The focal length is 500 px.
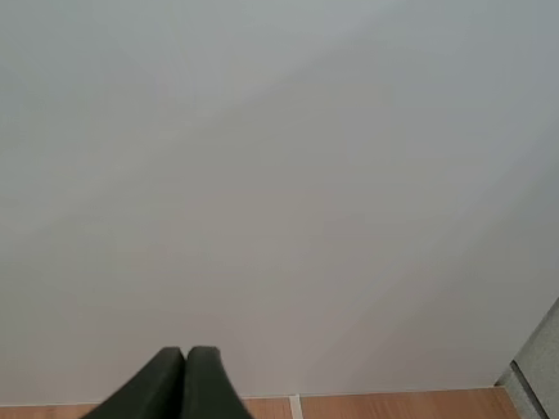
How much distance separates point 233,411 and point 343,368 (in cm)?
50.4

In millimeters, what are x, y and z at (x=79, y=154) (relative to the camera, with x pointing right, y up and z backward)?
(-140, 38, -340)

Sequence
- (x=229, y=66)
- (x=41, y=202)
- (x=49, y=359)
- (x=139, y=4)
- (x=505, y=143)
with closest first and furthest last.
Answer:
(x=139, y=4), (x=229, y=66), (x=41, y=202), (x=505, y=143), (x=49, y=359)

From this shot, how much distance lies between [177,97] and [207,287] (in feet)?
0.61

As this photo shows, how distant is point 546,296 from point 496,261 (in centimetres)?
9.7

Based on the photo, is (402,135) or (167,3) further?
(402,135)

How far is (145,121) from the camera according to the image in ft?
1.09

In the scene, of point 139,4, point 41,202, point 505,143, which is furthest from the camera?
point 505,143

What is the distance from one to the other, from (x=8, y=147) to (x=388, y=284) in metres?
0.34

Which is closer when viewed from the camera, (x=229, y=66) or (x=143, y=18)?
(x=143, y=18)

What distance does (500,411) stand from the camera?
59.9 cm

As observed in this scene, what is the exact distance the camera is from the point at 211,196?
38.0cm

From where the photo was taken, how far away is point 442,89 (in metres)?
0.35

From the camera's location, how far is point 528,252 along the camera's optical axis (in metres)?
0.48

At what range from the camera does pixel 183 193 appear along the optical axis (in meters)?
0.37

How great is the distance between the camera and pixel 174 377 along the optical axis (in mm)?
98

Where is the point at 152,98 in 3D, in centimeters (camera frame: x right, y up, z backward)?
(-8.3, 7.2, -32.3)

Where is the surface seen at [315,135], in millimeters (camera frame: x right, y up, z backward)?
(25, 52, -362)

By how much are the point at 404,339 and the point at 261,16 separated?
1.242ft

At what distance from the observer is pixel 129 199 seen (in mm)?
371

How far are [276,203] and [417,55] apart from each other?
0.14 m

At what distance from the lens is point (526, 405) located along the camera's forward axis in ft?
1.93

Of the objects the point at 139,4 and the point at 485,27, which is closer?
the point at 139,4
